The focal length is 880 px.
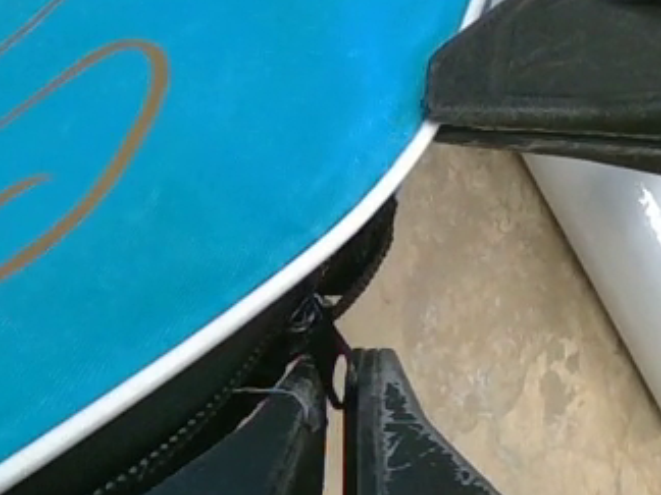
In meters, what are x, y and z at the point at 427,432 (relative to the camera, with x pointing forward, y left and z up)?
(0.107, -0.012, -0.023)

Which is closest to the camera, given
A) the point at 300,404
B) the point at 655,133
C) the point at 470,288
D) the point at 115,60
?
the point at 300,404

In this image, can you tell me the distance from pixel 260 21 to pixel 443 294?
18.8 centimetres

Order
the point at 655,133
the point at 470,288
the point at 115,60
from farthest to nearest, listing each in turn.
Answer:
the point at 470,288, the point at 115,60, the point at 655,133

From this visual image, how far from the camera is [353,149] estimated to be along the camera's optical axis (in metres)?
0.144

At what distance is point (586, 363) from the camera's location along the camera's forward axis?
35.8cm

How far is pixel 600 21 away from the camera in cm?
14.5

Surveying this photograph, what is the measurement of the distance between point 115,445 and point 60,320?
0.019m

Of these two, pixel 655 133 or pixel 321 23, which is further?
pixel 321 23

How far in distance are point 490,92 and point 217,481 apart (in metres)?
0.082

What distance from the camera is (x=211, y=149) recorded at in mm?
146

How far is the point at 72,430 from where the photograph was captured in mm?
112

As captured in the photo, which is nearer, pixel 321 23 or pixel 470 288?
pixel 321 23

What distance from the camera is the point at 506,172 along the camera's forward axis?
372 mm

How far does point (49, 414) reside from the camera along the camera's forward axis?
0.373ft

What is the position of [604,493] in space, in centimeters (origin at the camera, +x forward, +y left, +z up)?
(34.1, -10.9, -9.8)

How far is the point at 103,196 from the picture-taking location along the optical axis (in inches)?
5.53

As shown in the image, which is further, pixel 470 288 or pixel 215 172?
pixel 470 288

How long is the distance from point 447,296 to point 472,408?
0.142 ft

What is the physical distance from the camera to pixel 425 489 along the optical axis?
8.9 cm

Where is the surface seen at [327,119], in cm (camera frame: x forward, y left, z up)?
(14.9, 0.0, 2.2)

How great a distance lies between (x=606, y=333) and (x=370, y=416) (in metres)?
0.280
